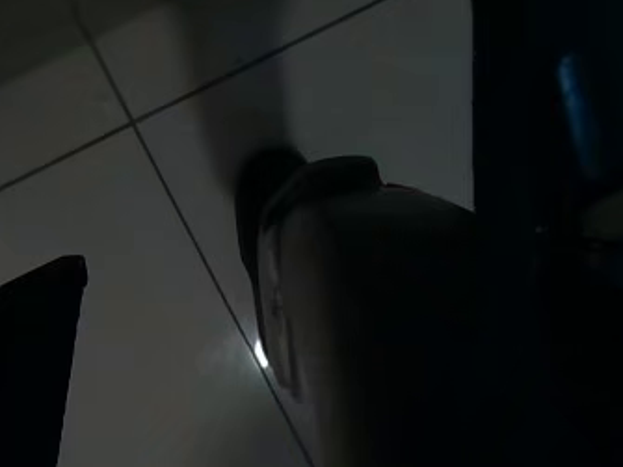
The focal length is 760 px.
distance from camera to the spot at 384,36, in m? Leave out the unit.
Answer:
0.611
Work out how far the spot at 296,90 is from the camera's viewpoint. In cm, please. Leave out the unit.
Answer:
60.9
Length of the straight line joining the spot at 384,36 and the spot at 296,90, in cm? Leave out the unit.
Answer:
8.3
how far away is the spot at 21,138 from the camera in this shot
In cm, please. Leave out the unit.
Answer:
58.5
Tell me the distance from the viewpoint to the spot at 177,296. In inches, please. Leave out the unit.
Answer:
25.0
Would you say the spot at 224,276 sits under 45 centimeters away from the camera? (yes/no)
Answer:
No.
